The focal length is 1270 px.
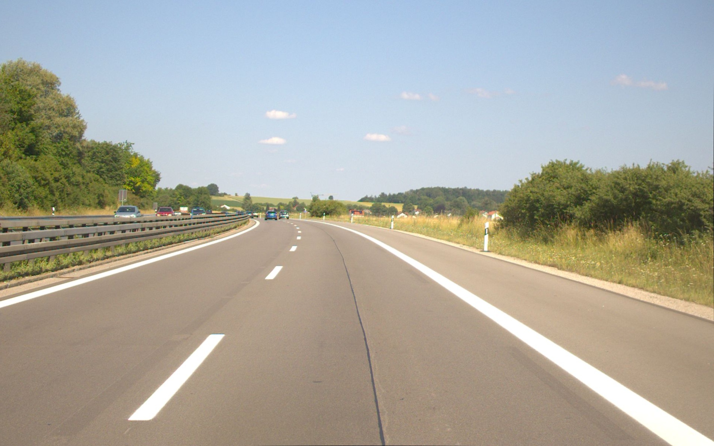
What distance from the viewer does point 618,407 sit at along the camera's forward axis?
387 inches

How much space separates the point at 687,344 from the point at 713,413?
16.0ft

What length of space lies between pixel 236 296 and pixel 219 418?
12.1 m

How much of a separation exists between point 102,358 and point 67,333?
88.9 inches

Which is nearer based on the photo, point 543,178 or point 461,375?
point 461,375

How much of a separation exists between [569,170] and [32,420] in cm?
4631

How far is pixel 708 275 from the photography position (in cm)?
2794

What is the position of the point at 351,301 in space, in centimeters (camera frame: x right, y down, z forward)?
(-5, 132, 2042)

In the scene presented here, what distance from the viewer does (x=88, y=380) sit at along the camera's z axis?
432 inches

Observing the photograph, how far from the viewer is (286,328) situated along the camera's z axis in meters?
15.9

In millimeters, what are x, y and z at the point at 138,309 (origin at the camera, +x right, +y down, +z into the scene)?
(-3123, 1310, 18444)

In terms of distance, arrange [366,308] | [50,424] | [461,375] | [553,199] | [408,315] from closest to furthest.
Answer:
[50,424], [461,375], [408,315], [366,308], [553,199]

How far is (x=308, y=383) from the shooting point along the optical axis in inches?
431

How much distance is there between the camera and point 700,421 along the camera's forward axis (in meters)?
9.20

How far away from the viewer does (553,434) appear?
28.3 ft

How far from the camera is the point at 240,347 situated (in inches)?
537

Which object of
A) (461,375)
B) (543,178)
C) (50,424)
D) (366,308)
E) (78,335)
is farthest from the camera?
(543,178)

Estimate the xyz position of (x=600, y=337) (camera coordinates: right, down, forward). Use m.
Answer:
(2.93, 1.41, 15.19)

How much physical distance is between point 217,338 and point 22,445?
254 inches

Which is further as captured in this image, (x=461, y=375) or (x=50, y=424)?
(x=461, y=375)

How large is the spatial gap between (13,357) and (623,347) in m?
6.51

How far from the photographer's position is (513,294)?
2236 centimetres
